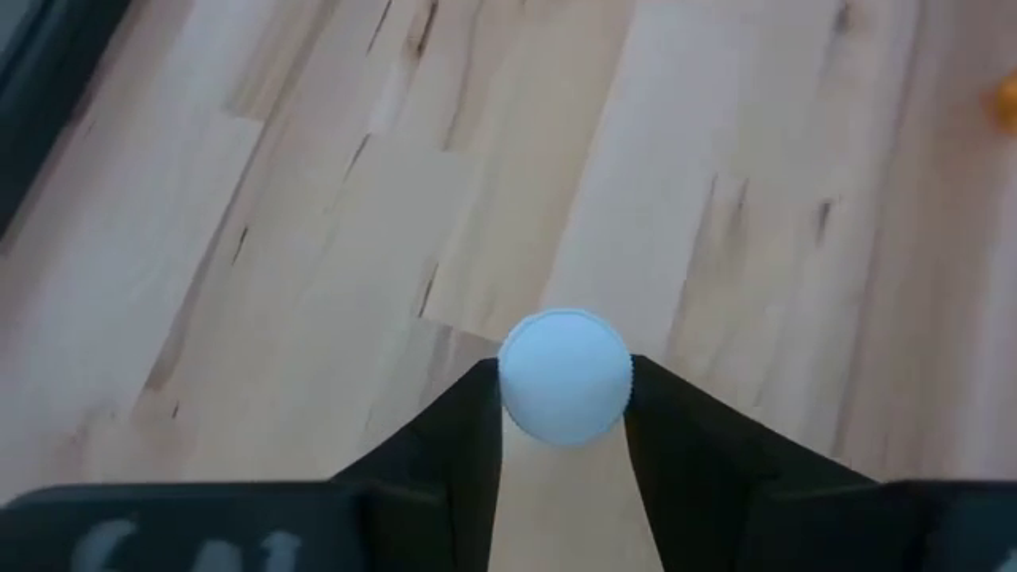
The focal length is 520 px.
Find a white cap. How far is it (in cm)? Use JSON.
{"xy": [566, 377], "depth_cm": 9.9}
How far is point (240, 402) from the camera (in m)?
0.182
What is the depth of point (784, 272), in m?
0.165
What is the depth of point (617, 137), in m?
0.186
